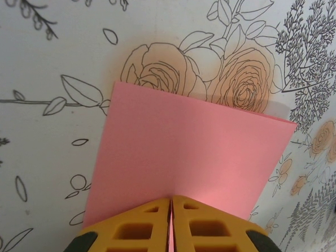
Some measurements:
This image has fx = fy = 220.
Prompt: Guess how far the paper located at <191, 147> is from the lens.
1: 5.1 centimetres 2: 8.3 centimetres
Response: 2

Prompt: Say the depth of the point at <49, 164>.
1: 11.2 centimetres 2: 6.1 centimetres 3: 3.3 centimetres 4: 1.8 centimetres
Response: 2

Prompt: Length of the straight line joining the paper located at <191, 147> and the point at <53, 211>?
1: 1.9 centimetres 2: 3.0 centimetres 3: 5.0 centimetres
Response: 3

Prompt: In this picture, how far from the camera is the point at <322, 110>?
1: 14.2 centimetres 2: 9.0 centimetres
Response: 1

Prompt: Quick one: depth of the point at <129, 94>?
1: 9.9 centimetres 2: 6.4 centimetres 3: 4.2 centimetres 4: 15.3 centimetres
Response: 2

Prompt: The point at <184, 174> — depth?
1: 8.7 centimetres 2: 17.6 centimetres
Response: 1

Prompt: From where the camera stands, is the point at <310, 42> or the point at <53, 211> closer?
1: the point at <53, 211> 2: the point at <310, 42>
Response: 1

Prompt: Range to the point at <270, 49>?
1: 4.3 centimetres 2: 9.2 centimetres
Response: 2

